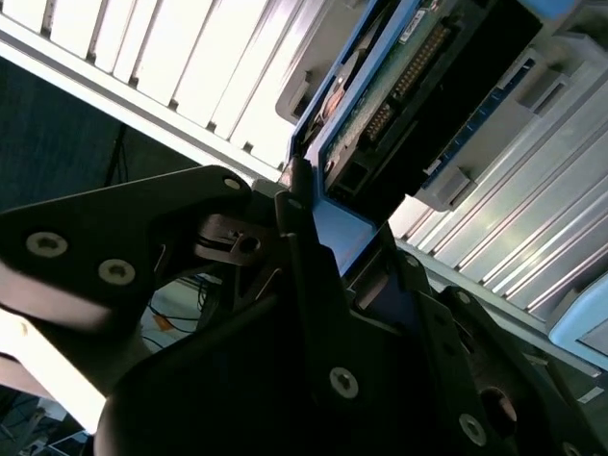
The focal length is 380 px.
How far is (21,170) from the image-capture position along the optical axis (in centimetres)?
129.5

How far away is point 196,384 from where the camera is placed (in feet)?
0.20

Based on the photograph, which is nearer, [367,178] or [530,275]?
[367,178]

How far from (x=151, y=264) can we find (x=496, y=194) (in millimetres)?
394

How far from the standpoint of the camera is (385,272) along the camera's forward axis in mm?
130

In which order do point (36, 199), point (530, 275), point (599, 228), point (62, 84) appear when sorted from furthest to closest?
point (36, 199)
point (530, 275)
point (599, 228)
point (62, 84)

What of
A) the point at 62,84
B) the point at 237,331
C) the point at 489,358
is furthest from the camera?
the point at 62,84

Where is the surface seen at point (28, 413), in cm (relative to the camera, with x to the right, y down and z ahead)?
(-136.2, 91.6, 186.8)

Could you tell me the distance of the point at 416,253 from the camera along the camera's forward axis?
435mm

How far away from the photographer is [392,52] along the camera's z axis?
13.1 cm

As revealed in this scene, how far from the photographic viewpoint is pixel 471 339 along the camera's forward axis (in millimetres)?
112

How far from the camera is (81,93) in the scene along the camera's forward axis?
353 millimetres

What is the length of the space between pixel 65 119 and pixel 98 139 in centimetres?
11.1

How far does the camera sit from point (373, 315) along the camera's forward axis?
123mm

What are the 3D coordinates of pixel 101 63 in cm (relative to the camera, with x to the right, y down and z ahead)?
(-18.3, -14.9, 34.0)

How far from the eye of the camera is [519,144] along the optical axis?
36.4cm

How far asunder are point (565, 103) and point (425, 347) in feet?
1.18

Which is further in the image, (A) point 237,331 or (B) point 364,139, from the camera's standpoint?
(B) point 364,139

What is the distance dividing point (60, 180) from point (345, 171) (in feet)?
4.80

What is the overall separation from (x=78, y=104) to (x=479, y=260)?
1230mm

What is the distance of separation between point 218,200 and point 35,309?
0.163ft

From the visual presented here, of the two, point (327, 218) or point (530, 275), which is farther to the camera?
point (530, 275)

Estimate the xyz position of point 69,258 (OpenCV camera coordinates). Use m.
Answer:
(-0.042, 0.005, 0.068)
